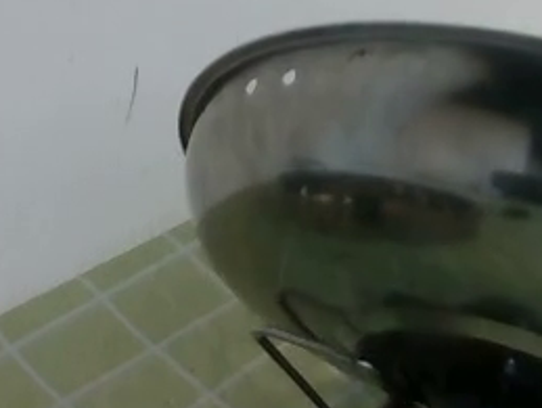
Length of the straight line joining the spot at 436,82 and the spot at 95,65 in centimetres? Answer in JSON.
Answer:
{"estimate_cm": 27}
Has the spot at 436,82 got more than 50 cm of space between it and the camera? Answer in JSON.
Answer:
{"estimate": false}
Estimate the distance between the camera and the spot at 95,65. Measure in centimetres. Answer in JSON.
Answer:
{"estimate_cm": 55}
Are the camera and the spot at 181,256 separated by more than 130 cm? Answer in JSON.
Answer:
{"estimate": false}
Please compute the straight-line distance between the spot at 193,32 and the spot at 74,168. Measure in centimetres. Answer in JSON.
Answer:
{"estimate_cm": 8}
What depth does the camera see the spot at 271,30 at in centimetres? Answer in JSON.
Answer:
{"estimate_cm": 60}
